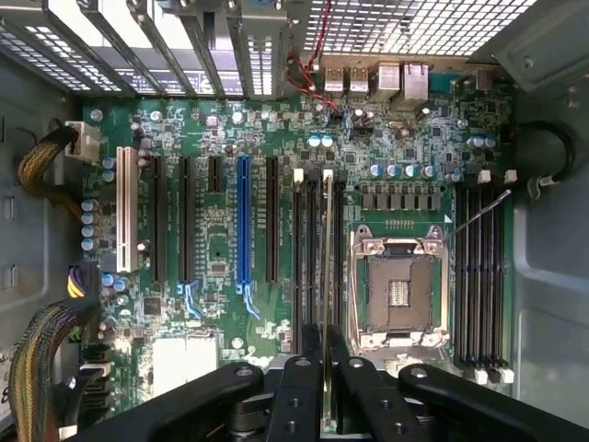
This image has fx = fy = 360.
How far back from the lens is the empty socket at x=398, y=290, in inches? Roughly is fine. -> Maybe 11 in.
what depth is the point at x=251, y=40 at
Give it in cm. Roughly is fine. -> Roughly 18 cm.
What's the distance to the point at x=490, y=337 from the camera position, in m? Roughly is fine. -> Roughly 0.28 m from the viewpoint.
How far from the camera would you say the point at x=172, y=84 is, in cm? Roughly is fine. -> 24 cm or so.
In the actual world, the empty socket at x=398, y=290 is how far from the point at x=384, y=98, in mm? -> Best guess: 142 mm.
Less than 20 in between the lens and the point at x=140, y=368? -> yep
